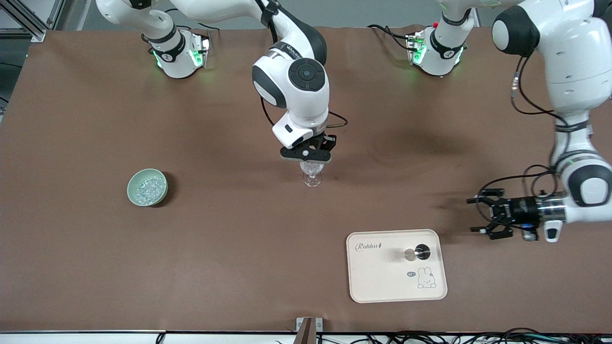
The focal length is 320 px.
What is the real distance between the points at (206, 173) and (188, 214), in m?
0.161
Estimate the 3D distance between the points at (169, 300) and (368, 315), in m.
0.626
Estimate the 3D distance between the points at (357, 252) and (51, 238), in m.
1.031
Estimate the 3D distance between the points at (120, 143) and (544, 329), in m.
1.558
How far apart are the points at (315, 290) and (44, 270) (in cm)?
88.9
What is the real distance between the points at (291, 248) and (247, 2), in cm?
72.8
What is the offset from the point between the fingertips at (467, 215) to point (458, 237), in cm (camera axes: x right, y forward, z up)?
2.7, 10.9, -8.8
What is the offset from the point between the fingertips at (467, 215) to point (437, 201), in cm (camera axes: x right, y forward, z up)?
-2.6, 15.3, 2.8
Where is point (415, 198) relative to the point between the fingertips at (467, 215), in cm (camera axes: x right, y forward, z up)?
-10.0, 15.9, 4.0
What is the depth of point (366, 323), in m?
0.962
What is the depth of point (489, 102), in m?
1.229
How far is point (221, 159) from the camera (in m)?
1.169
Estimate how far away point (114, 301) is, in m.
0.997
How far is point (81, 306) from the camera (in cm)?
99.5
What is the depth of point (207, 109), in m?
1.241
